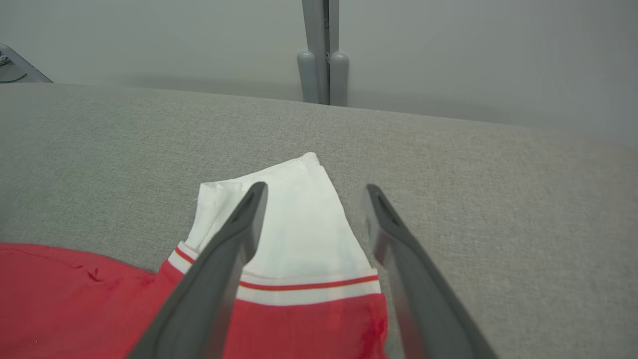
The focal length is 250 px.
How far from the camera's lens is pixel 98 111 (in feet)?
0.970

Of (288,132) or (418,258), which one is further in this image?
(288,132)

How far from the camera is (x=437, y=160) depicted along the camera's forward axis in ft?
0.761

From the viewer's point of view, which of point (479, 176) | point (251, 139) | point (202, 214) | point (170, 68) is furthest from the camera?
point (170, 68)

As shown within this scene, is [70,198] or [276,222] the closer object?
[276,222]

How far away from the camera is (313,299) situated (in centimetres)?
17.3

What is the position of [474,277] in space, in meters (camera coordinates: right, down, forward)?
(0.117, 0.076, 0.178)

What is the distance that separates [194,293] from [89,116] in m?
0.355

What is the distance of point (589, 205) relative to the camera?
203 mm

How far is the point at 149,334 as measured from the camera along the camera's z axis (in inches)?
2.07

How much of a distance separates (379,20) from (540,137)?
308 mm

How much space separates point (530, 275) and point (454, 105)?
1.473 feet

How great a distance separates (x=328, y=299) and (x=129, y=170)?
0.227 metres

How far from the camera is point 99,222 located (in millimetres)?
213

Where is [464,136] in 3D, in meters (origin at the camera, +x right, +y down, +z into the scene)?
(0.152, -0.041, 0.250)

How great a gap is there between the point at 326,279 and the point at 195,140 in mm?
194

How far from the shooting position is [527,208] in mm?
203

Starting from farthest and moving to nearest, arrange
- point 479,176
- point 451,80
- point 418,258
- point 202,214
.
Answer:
1. point 451,80
2. point 479,176
3. point 202,214
4. point 418,258

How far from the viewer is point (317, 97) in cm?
59.0

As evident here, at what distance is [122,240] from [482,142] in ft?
1.142

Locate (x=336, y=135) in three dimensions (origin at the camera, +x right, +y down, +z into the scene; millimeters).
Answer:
(20, -42, 253)

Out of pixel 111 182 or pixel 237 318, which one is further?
pixel 111 182

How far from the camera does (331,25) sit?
1.433 feet
